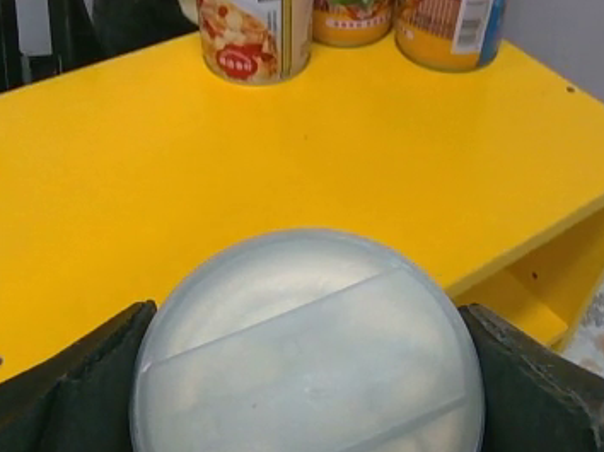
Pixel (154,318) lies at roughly 0.13 meters from the camera.
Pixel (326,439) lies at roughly 0.12 meters from the camera.
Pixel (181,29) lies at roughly 0.60 meters from the camera.
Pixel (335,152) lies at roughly 0.34 meters from the camera.
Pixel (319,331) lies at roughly 0.12 meters from the camera.
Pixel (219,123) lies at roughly 0.36 meters from the camera.
